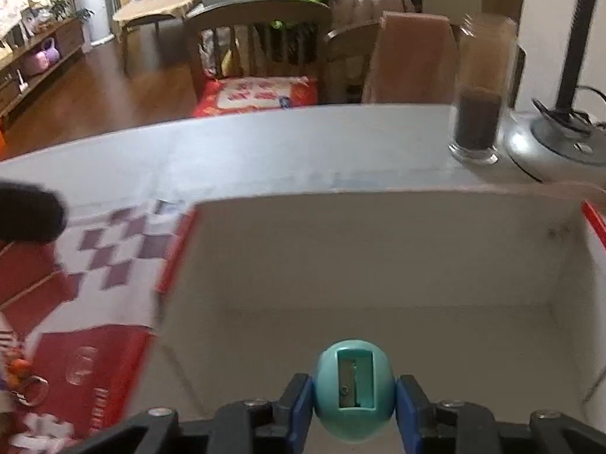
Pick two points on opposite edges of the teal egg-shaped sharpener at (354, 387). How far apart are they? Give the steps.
True span ≈ 3.3 cm
Edge pixels: (354, 340), (354, 442)
Apparent span = 442 − 340 = 102 px
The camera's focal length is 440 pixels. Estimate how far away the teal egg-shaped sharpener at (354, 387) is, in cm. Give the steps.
Distance from the camera = focal length × true span ÷ apparent span = 440 × 3.3 ÷ 102 = 14.2 cm
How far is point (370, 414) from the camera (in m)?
0.130
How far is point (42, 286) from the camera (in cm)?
36.9
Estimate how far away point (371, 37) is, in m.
0.856
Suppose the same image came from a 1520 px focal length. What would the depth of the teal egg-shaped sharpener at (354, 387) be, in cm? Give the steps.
Distance from the camera = focal length × true span ÷ apparent span = 1520 × 3.3 ÷ 102 = 49.2 cm
